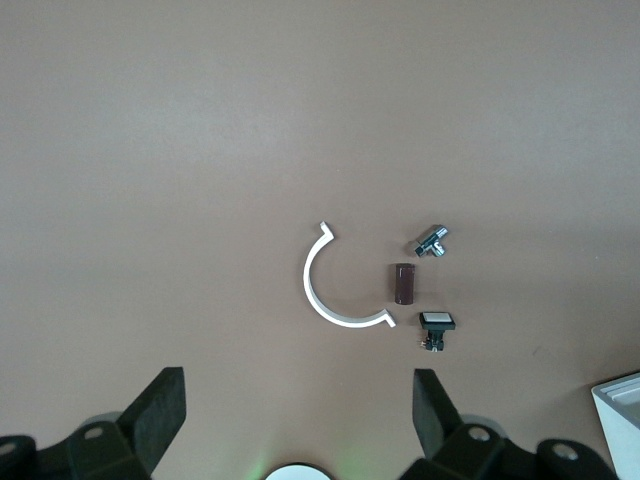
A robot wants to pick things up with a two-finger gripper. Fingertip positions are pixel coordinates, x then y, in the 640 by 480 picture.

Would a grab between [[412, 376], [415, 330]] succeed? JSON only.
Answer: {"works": false, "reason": "misses"}

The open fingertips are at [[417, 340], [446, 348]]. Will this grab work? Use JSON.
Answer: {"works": true}

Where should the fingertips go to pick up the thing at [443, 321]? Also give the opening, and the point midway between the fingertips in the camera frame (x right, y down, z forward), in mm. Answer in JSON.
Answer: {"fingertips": [[405, 318], [454, 335]], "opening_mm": 85, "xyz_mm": [173, 135, 627]}

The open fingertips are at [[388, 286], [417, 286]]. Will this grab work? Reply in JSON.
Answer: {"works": true}

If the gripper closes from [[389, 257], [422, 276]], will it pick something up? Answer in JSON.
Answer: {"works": true}

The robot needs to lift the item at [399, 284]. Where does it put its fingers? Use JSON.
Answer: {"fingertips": [[388, 282], [417, 282]]}

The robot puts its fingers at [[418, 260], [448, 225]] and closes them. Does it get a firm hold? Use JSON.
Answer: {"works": true}

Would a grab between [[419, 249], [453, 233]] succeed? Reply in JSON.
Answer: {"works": false, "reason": "finger_hits_object"}

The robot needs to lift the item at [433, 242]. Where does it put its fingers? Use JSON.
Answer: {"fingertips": [[422, 229], [443, 259]]}

